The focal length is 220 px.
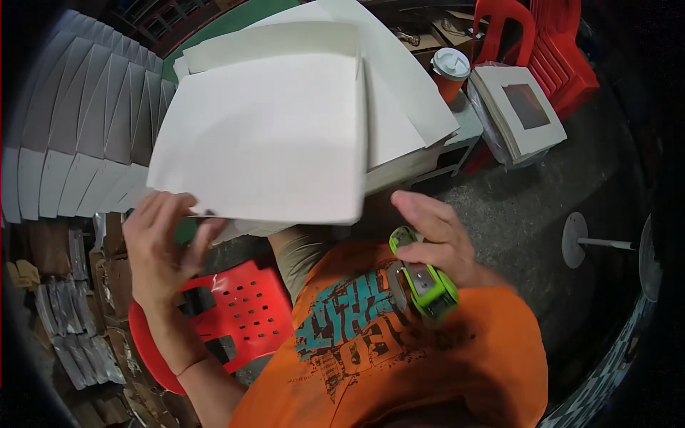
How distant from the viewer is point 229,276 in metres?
0.78

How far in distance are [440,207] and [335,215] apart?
0.307 ft

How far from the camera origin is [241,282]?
0.77m

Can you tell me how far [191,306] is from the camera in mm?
1060

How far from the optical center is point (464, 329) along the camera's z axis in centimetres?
20.0

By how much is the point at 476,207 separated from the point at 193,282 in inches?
54.74

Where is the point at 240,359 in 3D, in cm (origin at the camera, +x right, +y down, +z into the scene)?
(-37.9, 59.8, 68.9)

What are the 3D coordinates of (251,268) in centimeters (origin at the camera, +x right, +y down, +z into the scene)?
(-30.4, 20.2, 75.7)

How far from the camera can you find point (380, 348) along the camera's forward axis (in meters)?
0.22

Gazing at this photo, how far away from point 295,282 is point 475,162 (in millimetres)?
1064

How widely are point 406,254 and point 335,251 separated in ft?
1.17

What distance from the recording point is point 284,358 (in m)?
0.25

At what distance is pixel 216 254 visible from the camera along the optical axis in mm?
1232

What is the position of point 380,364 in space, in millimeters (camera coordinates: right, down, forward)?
(51, 162, 192)

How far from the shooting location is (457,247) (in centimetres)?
16.9

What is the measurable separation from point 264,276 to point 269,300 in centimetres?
9.5

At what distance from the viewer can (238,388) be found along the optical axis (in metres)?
0.25
